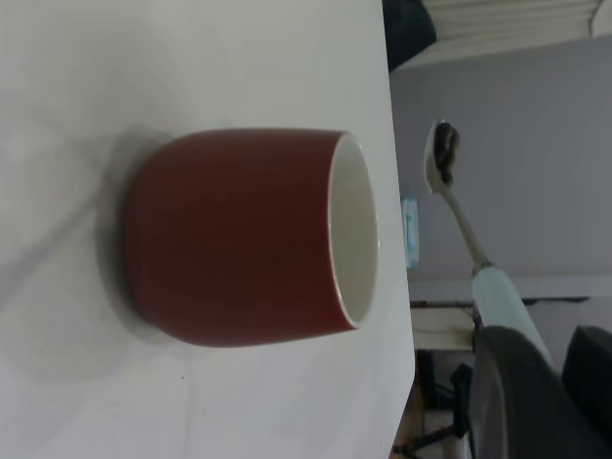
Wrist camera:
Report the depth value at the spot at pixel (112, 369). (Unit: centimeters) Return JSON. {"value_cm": 23.0}
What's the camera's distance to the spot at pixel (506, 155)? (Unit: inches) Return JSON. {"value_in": 63.3}
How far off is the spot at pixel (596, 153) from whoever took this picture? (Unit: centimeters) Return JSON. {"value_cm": 156.0}
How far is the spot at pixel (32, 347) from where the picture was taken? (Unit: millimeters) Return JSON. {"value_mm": 194}
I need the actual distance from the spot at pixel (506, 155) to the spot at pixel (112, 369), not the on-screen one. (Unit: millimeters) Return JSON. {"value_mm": 1527}
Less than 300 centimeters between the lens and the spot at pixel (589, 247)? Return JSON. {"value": true}
